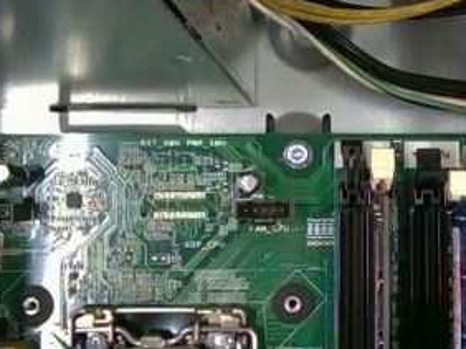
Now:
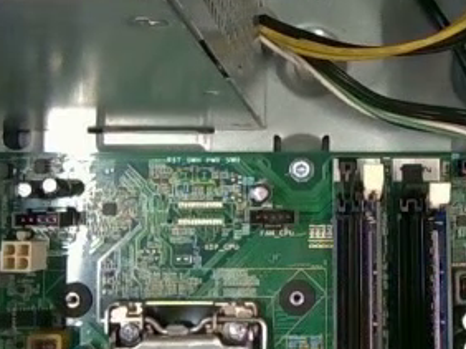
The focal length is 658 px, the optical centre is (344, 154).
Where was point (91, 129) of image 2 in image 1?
[53, 108]
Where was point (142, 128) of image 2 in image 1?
[113, 106]
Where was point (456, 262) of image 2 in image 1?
out of view
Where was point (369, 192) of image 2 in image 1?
[377, 181]
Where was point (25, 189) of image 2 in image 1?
out of view
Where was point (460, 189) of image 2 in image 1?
out of view
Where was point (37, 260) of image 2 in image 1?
out of view
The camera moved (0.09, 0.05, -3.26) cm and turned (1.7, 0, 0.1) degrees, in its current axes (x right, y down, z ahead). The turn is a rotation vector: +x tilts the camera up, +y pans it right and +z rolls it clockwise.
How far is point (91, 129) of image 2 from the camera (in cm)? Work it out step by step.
In image 1: (53, 108)
Lens distortion: small
Corrected for the turn = (53, 108) rotated by (-1.7, 0, -0.1) degrees = (53, 128)
Parallax in x = 53 - 91 = -38 px
Pixels from centre = 53 - 344 = -291 px
Depth = (focal length * move right - pixels from centre * move ahead) / parallax = (658 * 0.09 - (-291) * (-3.26)) / (-38) = (59.22 - 948.66) / (-38) = -889.44 / (-38) = 23.4 cm
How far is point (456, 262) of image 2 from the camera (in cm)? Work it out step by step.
In image 1: out of view, so can't triangulate
Estimated depth: about 22.3 cm
